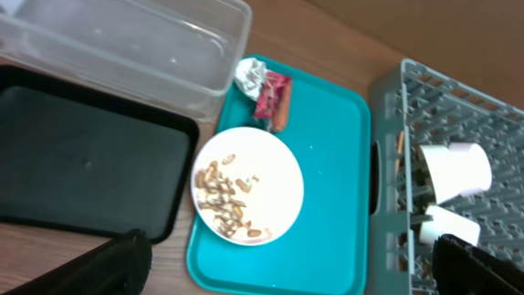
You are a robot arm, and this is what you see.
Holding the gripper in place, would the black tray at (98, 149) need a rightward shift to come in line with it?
yes
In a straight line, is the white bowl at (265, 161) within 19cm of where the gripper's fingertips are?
no
